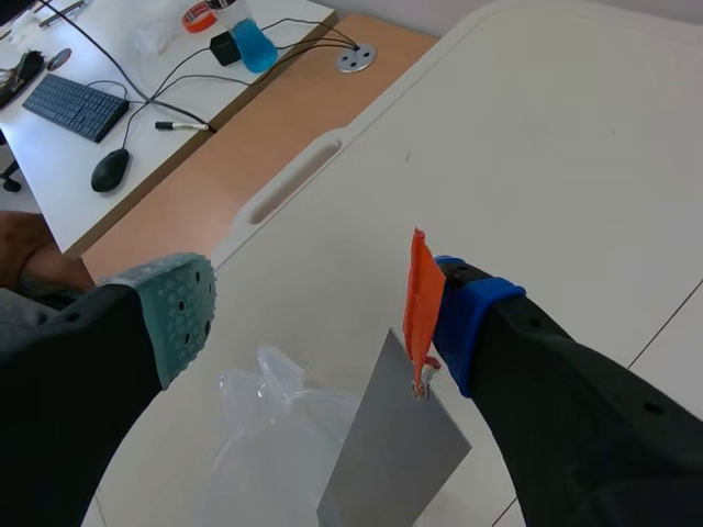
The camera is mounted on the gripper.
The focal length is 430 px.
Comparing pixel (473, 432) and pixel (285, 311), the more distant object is pixel (285, 311).
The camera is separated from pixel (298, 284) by 31.1 cm.
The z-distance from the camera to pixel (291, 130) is 73.6 cm.
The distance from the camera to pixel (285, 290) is 31.2 cm.
